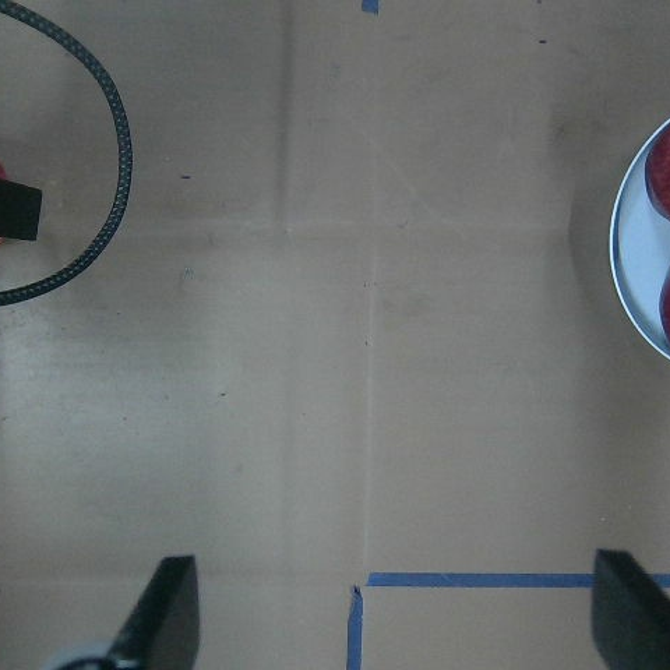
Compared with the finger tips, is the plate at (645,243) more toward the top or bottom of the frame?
The plate at (645,243) is nearer the top of the frame than the finger tips.
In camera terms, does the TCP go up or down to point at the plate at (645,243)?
For the jaws to point directly at the plate, the camera frame direction is up.
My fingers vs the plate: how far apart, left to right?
Measured sideways from the fingers, the position of the plate is 18 cm to the right.
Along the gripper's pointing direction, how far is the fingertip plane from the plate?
The remaining forward travel before the fingers are even with the plate is 26 cm.
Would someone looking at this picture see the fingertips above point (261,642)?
Yes.
